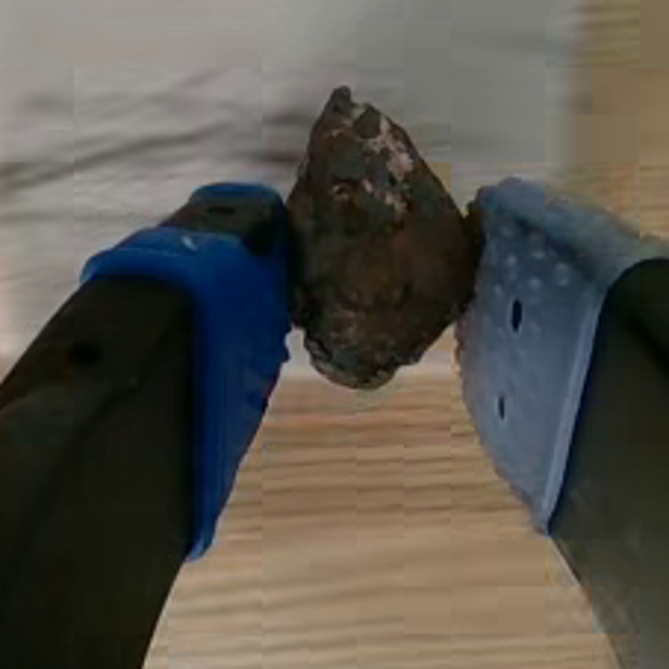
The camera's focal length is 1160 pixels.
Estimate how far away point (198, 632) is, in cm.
16.1
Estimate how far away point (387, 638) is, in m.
0.16
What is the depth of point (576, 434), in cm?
11.6
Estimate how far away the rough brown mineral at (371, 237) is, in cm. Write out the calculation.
True span ~ 2.0 cm
Endpoints: (293, 240), (473, 235)
Apparent span = sqrt((473 - 293)**2 + (240 - 235)**2) = 180 px
Distance = focal length * true span / apparent span = 1160 * 2.0 / 180 = 12.9 cm
